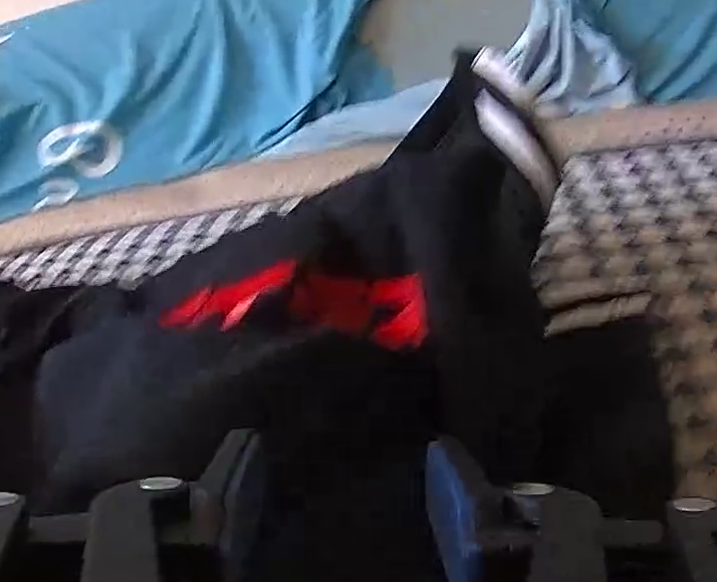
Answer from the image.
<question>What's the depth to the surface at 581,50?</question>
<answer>0.499 m.</answer>
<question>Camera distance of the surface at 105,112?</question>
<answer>0.551 m.</answer>
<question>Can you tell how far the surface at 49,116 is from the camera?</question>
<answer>0.560 m.</answer>
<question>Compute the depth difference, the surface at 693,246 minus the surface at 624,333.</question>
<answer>0.060 m.</answer>
